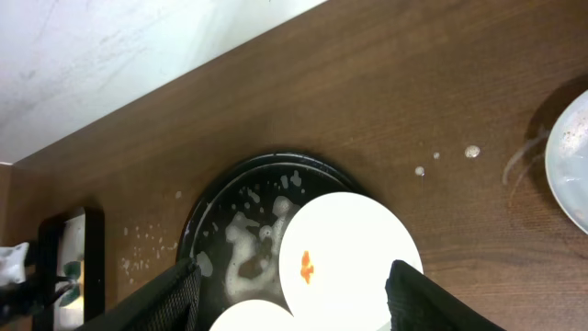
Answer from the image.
the white plate at (352, 234) from gripper fingertips (mm): 305
the foamy tray at (248, 205) camera range (mm): 469
the foamy tray at (248, 205) horizontal offset from tool tip (mm): left: 70
